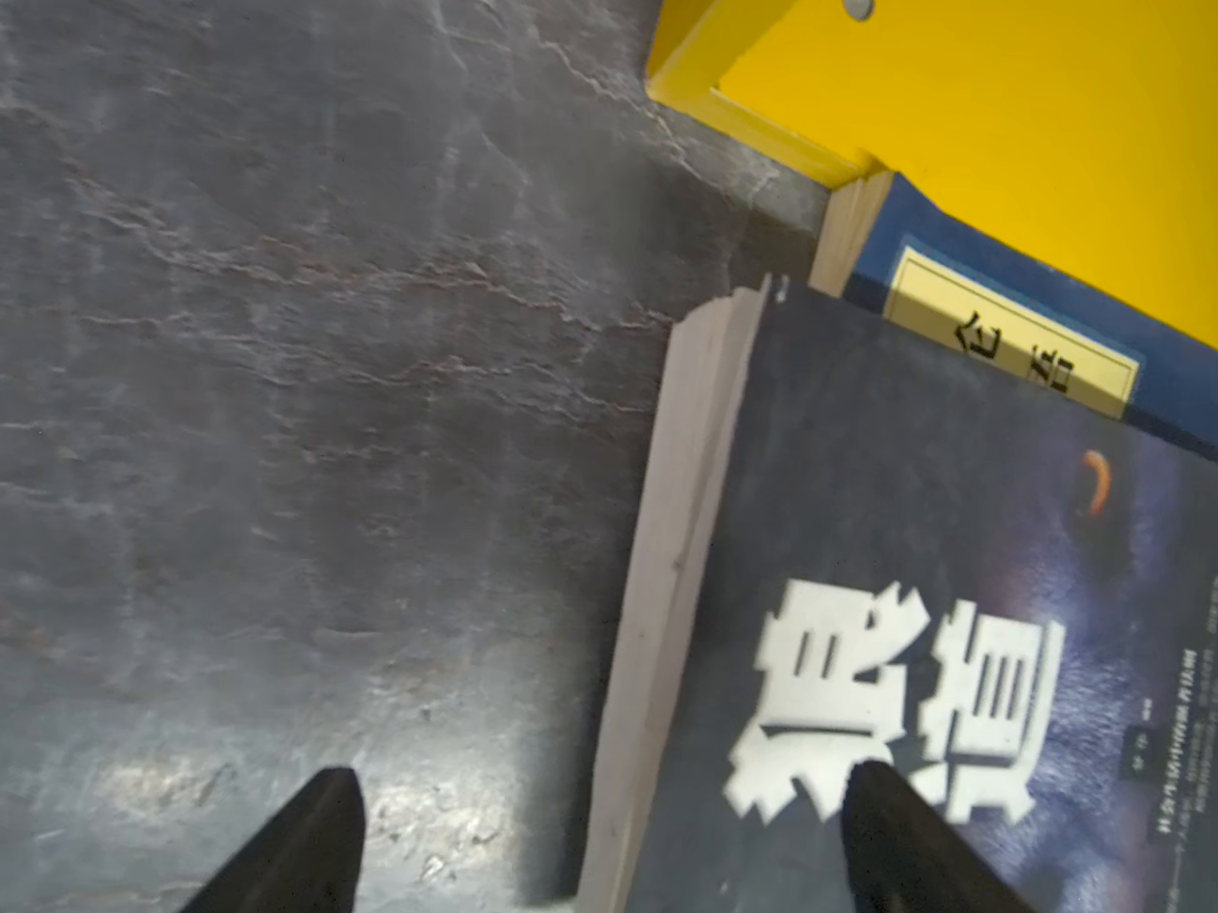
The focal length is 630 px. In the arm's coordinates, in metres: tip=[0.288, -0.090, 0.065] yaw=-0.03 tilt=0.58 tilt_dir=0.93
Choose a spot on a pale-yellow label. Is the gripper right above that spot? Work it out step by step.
Pale-yellow label: pixel (940, 302)
Spot straight below the gripper: (507, 680)
Offset right in the image ≈ 0.104 m
Offset up in the image ≈ 0.083 m
Image right, in the arm's axes = (cos(yaw), sin(yaw)) = (cos(-0.03), sin(-0.03)) = (1.000, -0.030)
Image up, in the arm's axes = (-sin(yaw), cos(yaw)) = (0.030, 1.000)
Move = offset right × image right + offset up × image up = 0.104 × (1.000, -0.030) + 0.083 × (0.030, 1.000) = (0.106, 0.080) m
Target = tip + move = (0.288, -0.090) + (0.106, 0.080) = (0.394, -0.010) m
Distance to move = √(0.106² + 0.080²) = 0.133 m
Lined up (within 0.02 m)? 0.133 ≥ 0.02, so no
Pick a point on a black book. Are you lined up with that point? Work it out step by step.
Black book: pixel (946, 580)
Spot straight below the gripper: (507, 680)
Offset right in the image ≈ 0.092 m
Offset up in the image ≈ 0.022 m
Image right, in the arm's axes = (cos(yaw), sin(yaw)) = (cos(-0.03), sin(-0.03)) = (1.000, -0.030)
Image up, in the arm's axes = (-sin(yaw), cos(yaw)) = (0.030, 1.000)
Move = offset right × image right + offset up × image up = 0.092 × (1.000, -0.030) + 0.022 × (0.030, 1.000) = (0.093, 0.019) m
Target = tip + move = (0.288, -0.090) + (0.093, 0.019) = (0.381, -0.071) m
Distance to move = √(0.093² + 0.019²) = 0.095 m
Lined up (within 0.02 m)? 0.095 ≥ 0.02, so no
